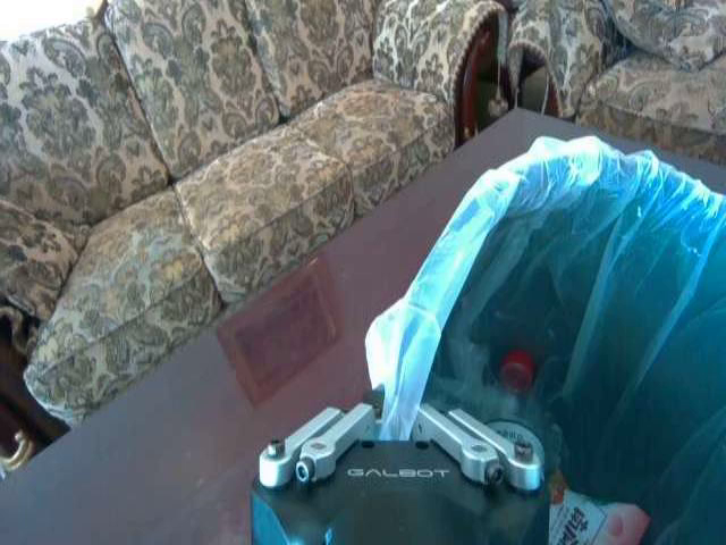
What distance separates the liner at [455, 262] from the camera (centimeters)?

approx. 19.6 centimeters

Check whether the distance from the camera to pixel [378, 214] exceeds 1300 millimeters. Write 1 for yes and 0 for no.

0

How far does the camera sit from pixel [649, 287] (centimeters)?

approx. 25.2 centimeters

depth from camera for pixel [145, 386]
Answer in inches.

approx. 30.7 inches

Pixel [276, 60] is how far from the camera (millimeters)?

approx. 1669 millimeters

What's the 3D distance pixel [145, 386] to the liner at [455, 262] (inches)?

approx. 31.7 inches

